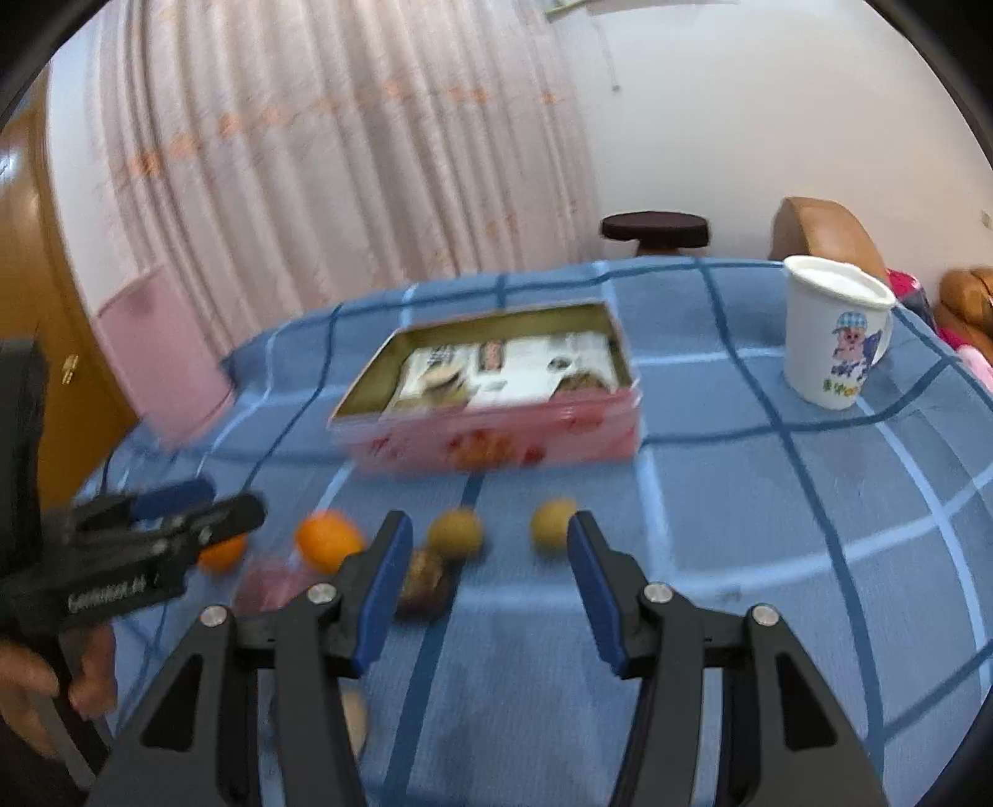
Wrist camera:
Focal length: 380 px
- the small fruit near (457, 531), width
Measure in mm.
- Around 29 mm, I'd say.
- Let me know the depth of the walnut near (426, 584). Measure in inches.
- Approximately 6.4 in.
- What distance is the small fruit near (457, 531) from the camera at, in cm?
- 18.2 cm from the camera.
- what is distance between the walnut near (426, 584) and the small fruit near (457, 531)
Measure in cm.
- Roughly 3.1 cm.
